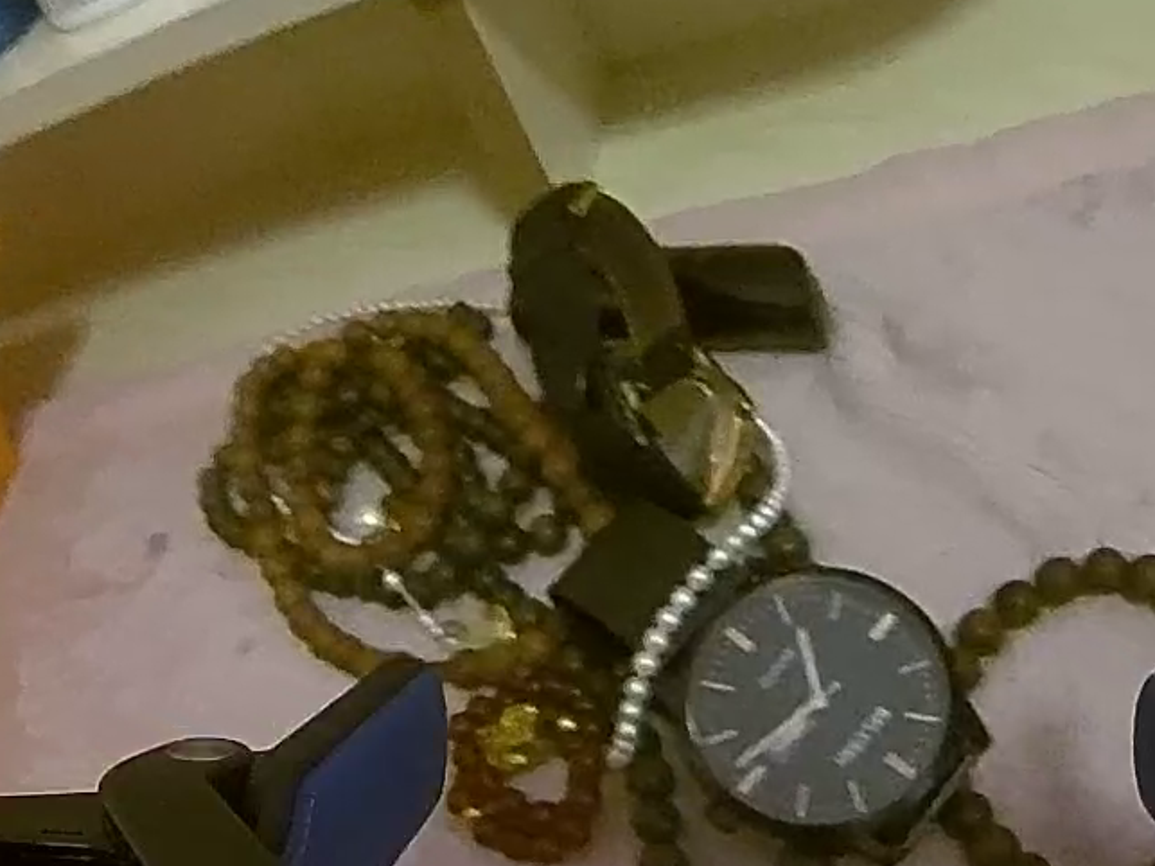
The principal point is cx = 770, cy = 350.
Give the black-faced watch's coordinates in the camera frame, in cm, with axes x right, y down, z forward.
[0.5, 5.2, 20.5]
